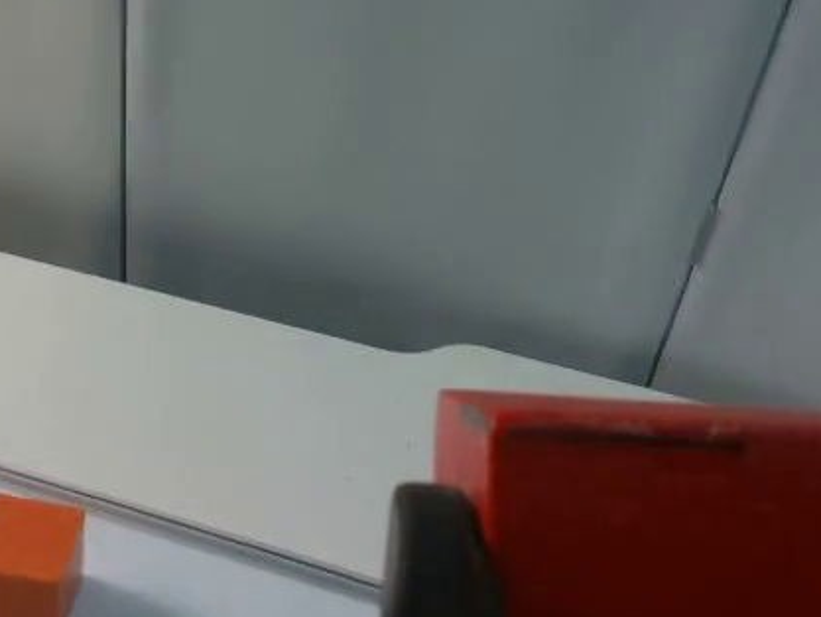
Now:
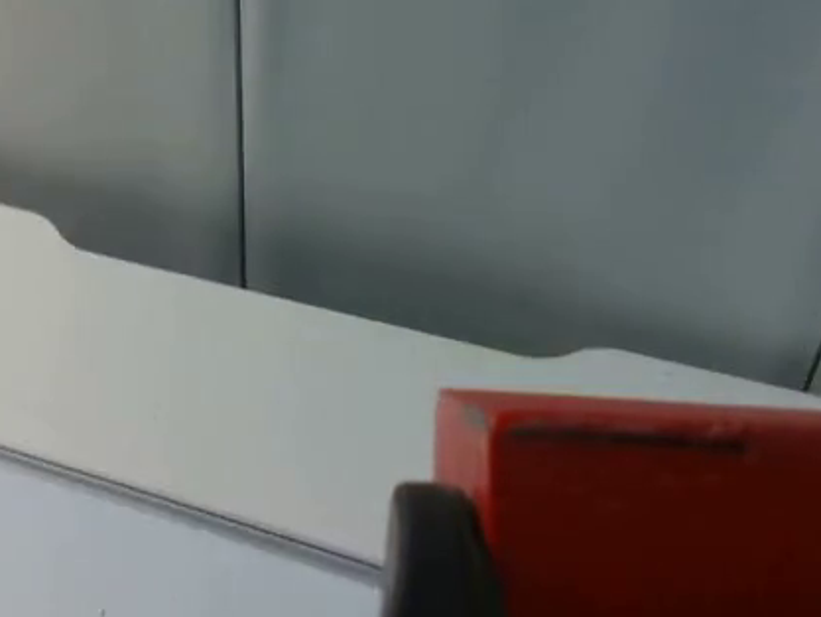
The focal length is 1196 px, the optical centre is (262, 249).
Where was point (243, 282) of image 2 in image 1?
[123, 276]
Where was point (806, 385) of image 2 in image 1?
[648, 382]
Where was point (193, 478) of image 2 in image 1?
[70, 461]
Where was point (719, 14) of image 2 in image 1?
[573, 31]
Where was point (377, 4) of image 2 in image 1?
[258, 9]
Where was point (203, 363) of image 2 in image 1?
[82, 352]
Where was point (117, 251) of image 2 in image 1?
out of view
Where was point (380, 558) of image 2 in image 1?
[250, 537]
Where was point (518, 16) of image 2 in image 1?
[391, 26]
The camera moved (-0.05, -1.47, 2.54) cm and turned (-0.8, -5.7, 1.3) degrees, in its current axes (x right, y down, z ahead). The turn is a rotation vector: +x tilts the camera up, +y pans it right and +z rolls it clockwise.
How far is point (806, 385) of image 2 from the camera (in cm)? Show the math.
Same point in image 1: (648, 382)
Lens distortion: small
Without the rotation = (648, 382) rotated by (0.8, 5.7, -1.3) degrees = (786, 359)
Disparity in y = 359 − 385 = -26 px
Pixels from centre = 359 − 249 = 110 px
Depth = (focal length × move down − pixels from centre × move ahead) / disparity = (1196 × (-1.47) − 110 × 2.54) / (-26) = (-1758.12 − 279.4) / (-26) = -2037.52 / (-26) = 78.4 cm
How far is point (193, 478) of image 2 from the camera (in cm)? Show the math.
Same point in image 1: (70, 461)
Lens distortion: small
Without the rotation = (70, 461) rotated by (0.8, 5.7, -1.3) degrees = (195, 445)
Disparity in y = 445 − 478 = -33 px
Pixels from centre = 445 − 249 = 196 px
Depth = (focal length × move down − pixels from centre × move ahead) / disparity = (1196 × (-1.47) − 196 × 2.54) / (-33) = (-1758.12 − 497.84) / (-33) = -2255.96 / (-33) = 68.4 cm
